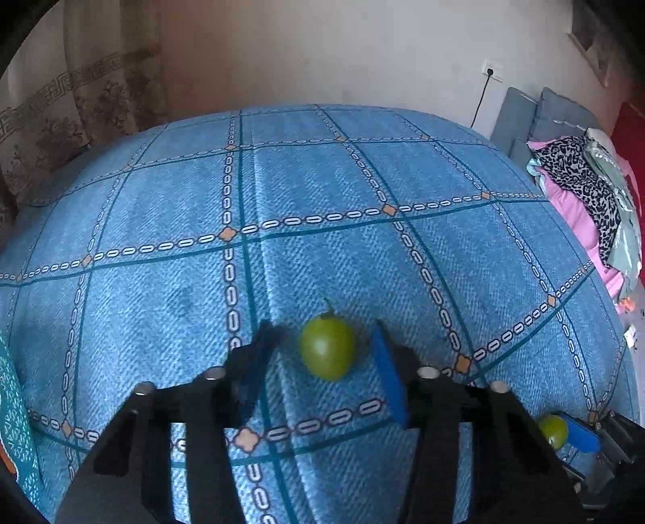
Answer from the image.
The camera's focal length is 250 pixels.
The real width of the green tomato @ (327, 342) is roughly 2.9 centimeters.
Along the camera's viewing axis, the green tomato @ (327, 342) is 10.4 centimeters out.
